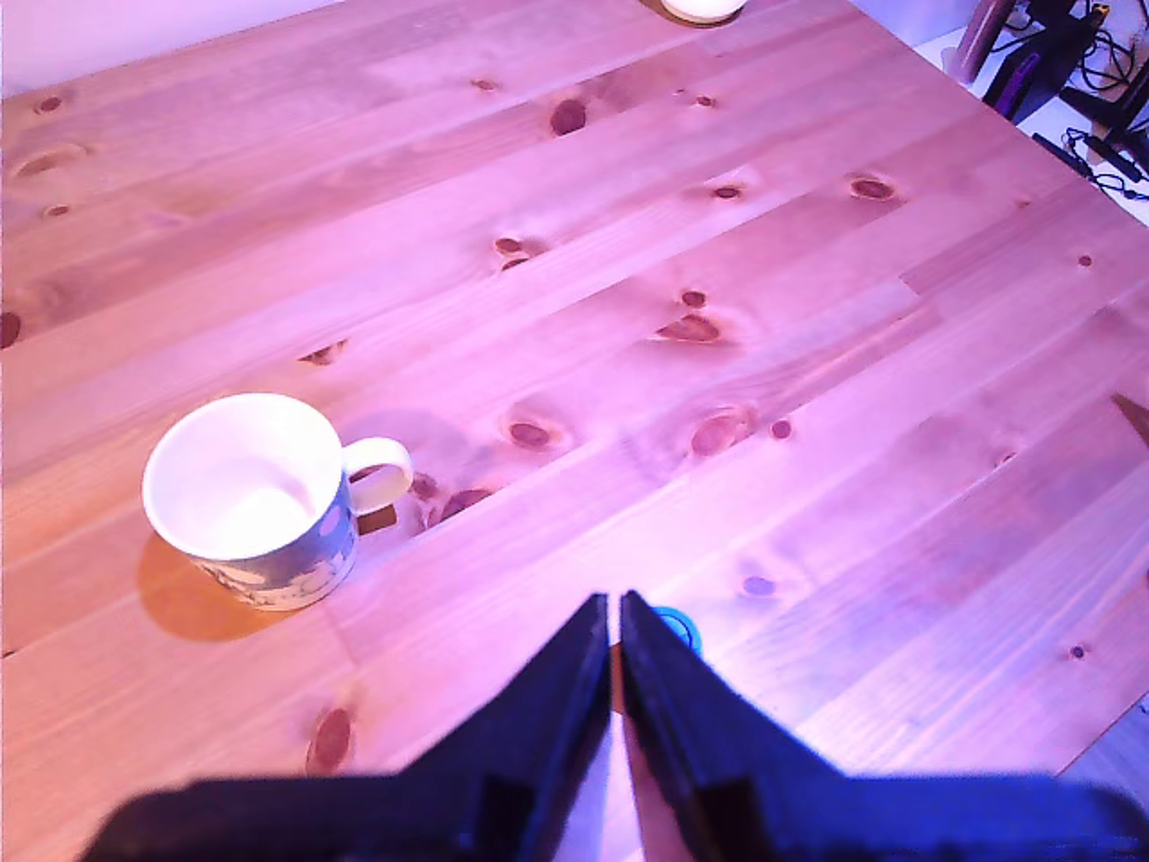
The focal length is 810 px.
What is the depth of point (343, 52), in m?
0.635
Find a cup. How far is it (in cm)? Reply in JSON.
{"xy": [248, 492], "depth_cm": 42.2}
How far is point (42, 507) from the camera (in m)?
0.426
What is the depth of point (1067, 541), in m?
0.453
